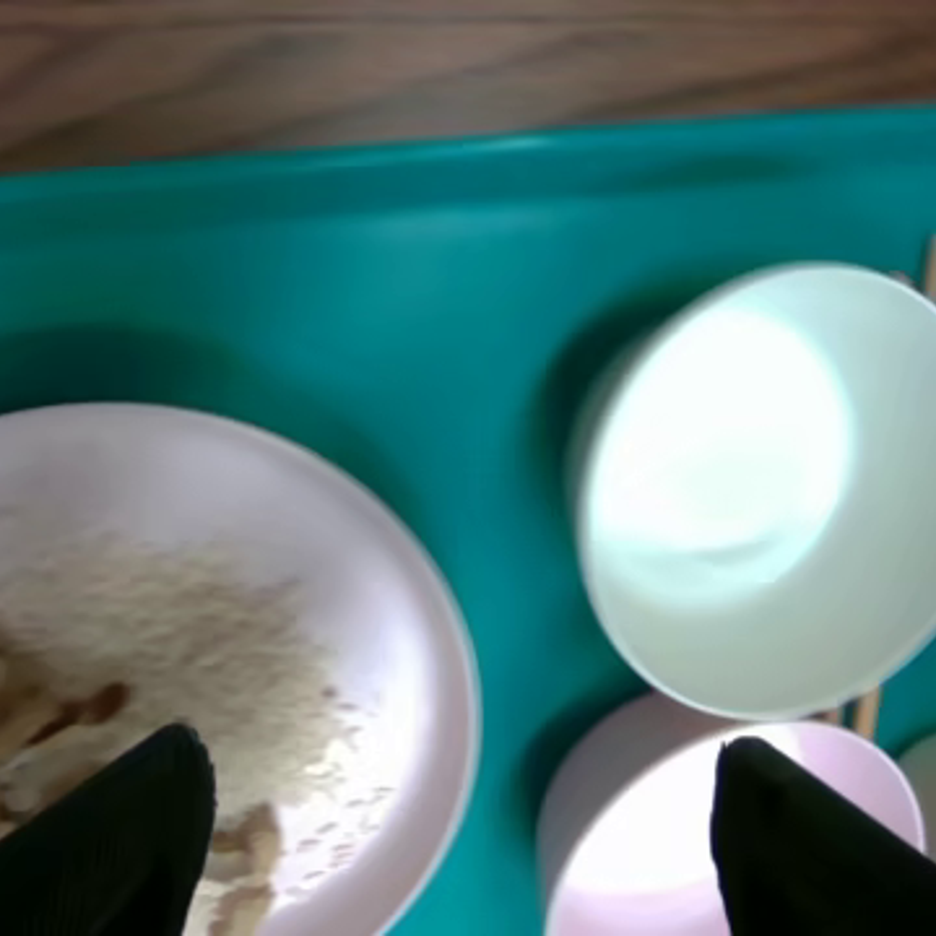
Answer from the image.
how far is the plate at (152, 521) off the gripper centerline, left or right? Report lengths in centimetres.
8 cm to the left
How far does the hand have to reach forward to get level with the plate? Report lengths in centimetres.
approx. 12 cm
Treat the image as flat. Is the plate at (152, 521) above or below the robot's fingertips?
above
